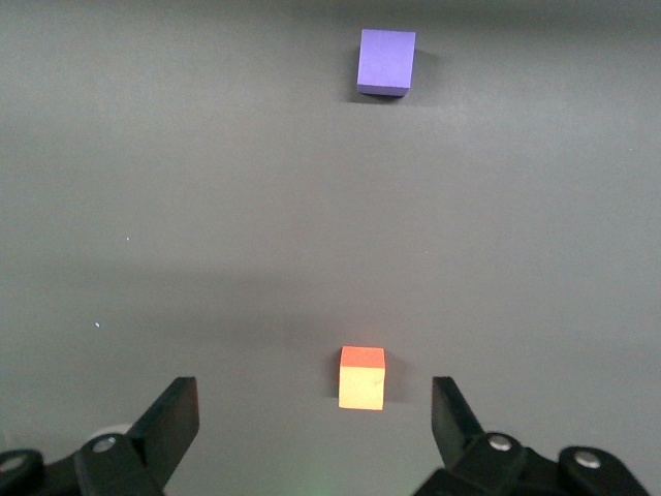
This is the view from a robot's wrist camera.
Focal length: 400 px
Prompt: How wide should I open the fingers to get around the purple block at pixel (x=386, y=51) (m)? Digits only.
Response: 0.059

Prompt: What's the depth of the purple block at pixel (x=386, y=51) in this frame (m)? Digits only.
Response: 0.444

